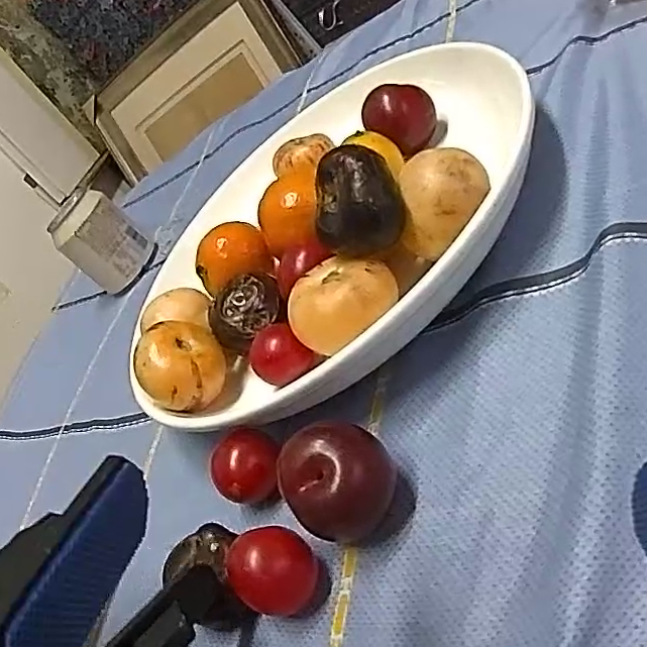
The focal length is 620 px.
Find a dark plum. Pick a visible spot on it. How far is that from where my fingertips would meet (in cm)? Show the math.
Where the fingertips would meet: at (393, 463), depth: about 12.9 cm
Dark plum: at (338, 479), depth: about 18.5 cm
Forward = object depth - fingertip depth = 18.5 - 12.9 = 5.6 cm
Right of the fingertips: about -1.6 cm
Down from the fingertips: about 2.1 cm
Distance = sqrt(forward^2 + right^2 + down^2) = sqrt(5.6^2 + (-1.6)^2 + 2.1^2) = 6.2 cm
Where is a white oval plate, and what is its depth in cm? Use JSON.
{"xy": [500, 195], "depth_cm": 21.9}
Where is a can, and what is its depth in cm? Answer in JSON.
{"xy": [101, 240], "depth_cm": 50.0}
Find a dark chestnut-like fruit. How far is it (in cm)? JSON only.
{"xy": [199, 552], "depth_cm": 21.6}
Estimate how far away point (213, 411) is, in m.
0.281
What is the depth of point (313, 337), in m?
0.240
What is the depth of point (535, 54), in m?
0.350
